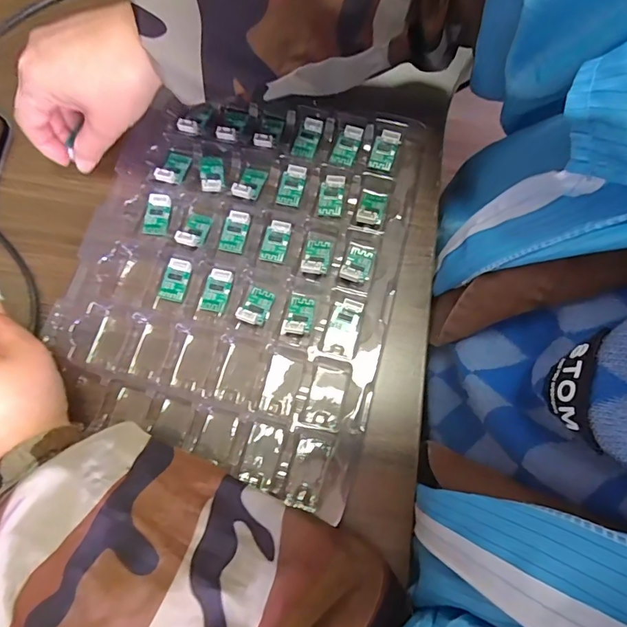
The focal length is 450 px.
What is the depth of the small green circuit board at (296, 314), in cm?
29.6
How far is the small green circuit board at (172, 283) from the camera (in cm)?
30.7
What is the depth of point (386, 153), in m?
0.330
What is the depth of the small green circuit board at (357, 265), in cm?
30.7
